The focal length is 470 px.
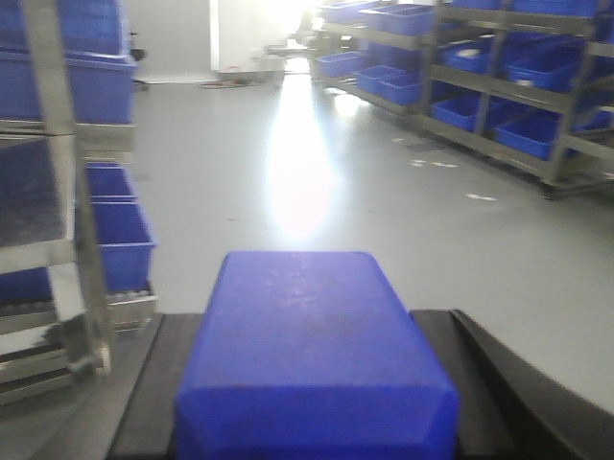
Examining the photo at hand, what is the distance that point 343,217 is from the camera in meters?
2.47

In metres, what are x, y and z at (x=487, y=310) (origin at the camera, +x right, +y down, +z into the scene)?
(0.672, 0.356, 1.761)

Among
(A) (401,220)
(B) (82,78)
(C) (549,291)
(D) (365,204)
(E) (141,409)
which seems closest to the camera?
(E) (141,409)

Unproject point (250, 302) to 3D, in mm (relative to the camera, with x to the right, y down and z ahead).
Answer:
(-11, 18, 94)

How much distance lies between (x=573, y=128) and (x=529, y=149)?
247 millimetres

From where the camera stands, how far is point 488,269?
201.0 cm

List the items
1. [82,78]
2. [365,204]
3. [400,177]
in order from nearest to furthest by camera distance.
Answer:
[82,78] < [365,204] < [400,177]

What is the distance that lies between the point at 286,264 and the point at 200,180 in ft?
9.39

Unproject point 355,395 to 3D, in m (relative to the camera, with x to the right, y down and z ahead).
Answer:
(0.007, 0.027, 0.071)

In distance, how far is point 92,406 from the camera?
0.266ft

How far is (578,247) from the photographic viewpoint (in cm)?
217.8

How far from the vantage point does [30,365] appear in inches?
51.32

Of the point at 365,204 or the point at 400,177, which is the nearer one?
the point at 365,204

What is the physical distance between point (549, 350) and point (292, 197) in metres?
1.51

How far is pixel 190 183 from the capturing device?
2841 mm

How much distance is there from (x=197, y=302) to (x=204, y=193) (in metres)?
1.05

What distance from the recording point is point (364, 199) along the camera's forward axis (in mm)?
2656

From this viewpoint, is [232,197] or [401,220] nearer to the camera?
[401,220]

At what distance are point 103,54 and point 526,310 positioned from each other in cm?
162.1

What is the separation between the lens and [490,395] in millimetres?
86

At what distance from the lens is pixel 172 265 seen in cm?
202.9

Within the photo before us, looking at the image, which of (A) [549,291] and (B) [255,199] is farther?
(B) [255,199]

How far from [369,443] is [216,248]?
7.005ft
